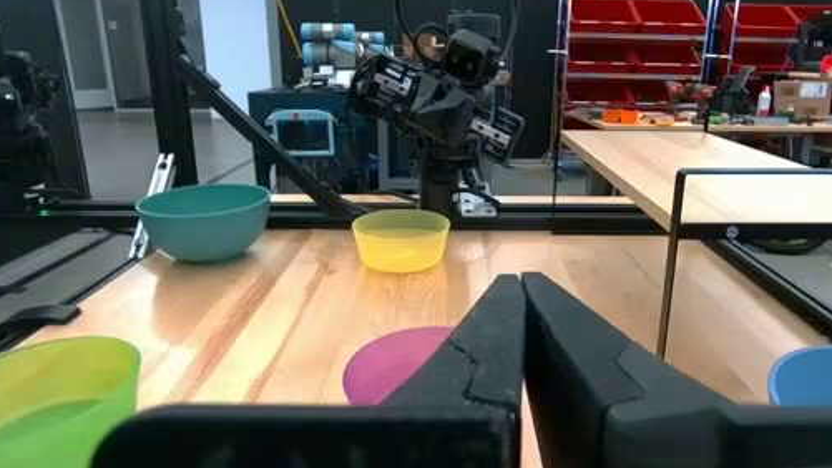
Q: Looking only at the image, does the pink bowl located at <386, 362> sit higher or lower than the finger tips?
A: Lower.
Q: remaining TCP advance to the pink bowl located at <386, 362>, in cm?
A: 22.7 cm.
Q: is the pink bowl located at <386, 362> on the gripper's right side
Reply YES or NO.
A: NO.
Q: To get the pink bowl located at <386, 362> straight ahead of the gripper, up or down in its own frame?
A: Down.
